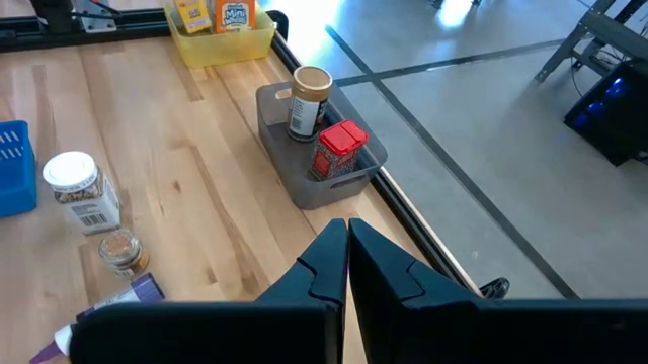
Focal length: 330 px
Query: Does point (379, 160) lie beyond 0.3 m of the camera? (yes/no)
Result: Yes.
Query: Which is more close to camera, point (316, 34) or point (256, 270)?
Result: Pretty sure it's point (256, 270).
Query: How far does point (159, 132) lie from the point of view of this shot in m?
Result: Depth: 0.514 m.
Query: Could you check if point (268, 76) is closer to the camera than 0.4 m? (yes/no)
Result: No.
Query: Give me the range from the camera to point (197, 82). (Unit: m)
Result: Roughly 0.599 m.
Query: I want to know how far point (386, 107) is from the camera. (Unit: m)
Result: Roughly 2.075 m from the viewpoint.
